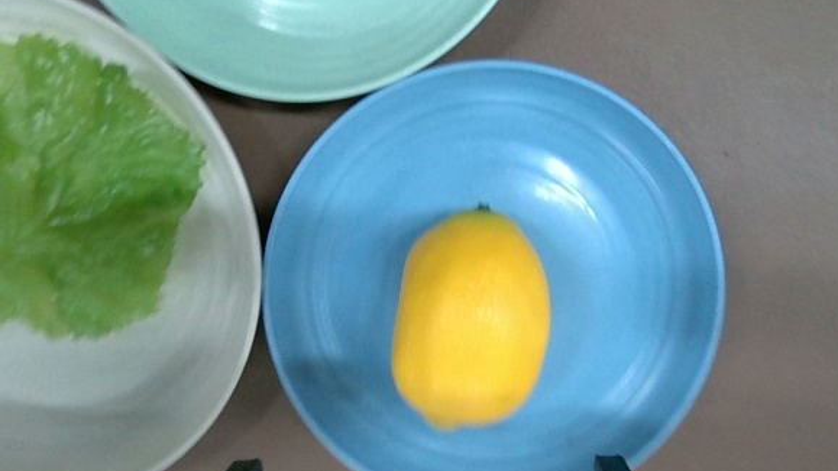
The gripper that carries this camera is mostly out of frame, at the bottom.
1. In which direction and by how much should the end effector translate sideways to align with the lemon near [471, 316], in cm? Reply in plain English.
The sideways correction needed to align the end effector with the lemon near [471, 316] is 1.3 cm to the right.
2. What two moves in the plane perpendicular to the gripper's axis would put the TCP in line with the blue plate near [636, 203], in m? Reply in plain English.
The alignment correction needed for the blue plate near [636, 203] in the gripper's frame is 0.085 m to the right and 0.076 m up.
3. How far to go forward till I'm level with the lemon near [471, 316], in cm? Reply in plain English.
Projected onto the approach axis, the distance from the fingertips to the lemon near [471, 316] comes to 4.3 cm.
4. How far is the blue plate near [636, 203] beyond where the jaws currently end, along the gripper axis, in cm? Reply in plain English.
The approach-axis offset between the TCP and the blue plate near [636, 203] is 8.8 cm.
